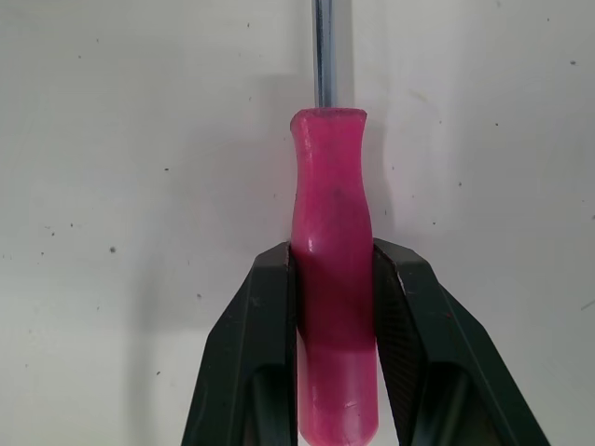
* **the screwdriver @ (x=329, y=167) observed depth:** 3 inches
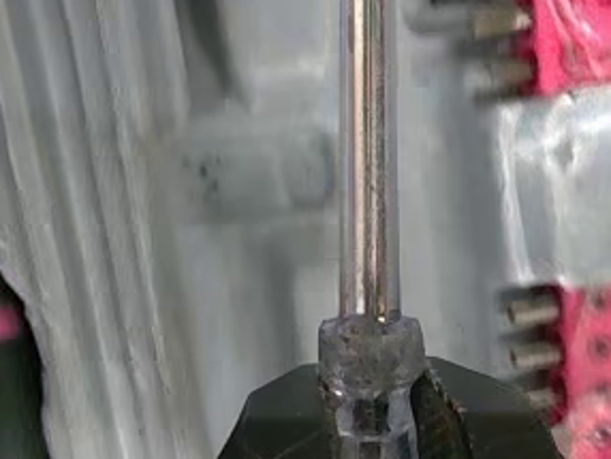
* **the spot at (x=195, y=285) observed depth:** 5 inches
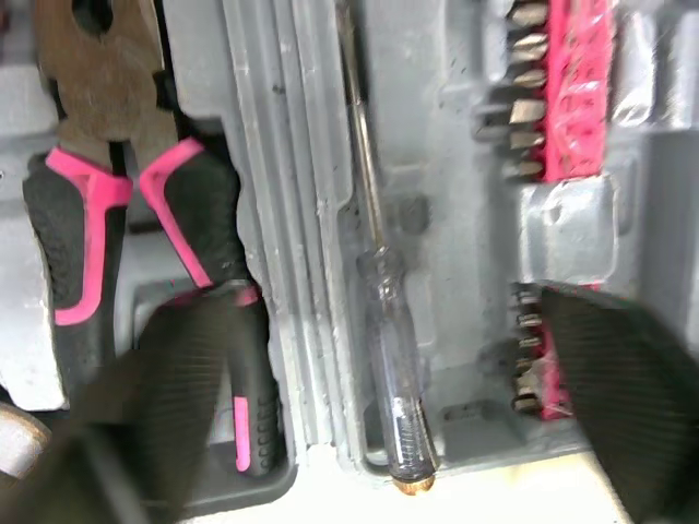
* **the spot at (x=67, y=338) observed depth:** 4 inches
